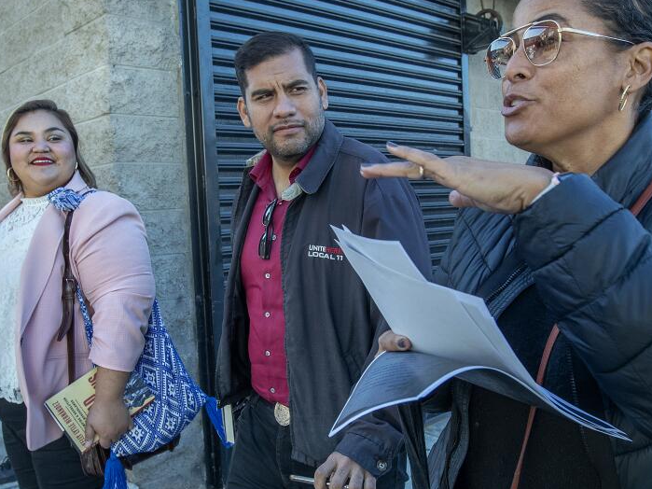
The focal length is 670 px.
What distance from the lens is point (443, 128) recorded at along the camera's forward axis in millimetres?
4976

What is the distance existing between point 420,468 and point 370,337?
848mm

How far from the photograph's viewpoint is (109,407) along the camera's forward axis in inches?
87.0

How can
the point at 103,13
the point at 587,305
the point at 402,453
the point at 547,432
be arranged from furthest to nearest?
the point at 103,13 → the point at 402,453 → the point at 547,432 → the point at 587,305

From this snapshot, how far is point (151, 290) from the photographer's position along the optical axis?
233 cm

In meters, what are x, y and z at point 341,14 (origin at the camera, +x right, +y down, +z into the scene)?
(0.11, -1.43, 4.34)

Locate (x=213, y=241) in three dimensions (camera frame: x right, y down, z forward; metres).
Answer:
(-0.56, -0.01, 3.51)

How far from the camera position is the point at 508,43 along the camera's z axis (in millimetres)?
1380

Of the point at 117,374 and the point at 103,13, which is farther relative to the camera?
the point at 103,13

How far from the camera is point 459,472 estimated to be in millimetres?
1346

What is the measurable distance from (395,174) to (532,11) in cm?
55

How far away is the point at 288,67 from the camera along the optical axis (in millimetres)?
2229

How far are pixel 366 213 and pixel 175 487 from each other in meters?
2.18

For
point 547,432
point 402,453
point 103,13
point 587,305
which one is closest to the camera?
point 587,305

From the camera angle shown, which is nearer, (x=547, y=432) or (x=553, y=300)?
(x=553, y=300)

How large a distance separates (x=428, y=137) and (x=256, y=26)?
158cm

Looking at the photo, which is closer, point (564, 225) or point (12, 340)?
point (564, 225)

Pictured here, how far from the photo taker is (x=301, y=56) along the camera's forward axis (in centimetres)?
228

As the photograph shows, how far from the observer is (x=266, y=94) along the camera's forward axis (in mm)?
2220

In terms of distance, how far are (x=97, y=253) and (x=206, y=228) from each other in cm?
125

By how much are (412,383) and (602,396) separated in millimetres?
344

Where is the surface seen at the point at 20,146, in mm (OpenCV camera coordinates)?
(-1056, -333, 2514)

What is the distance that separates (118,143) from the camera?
3292 millimetres
